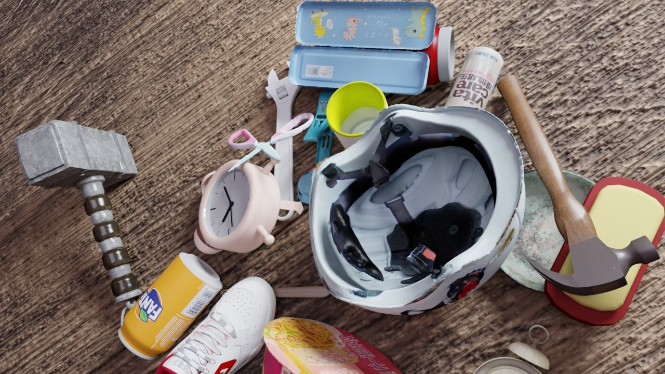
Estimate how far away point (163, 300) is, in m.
0.646
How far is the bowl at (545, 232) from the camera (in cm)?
59.3
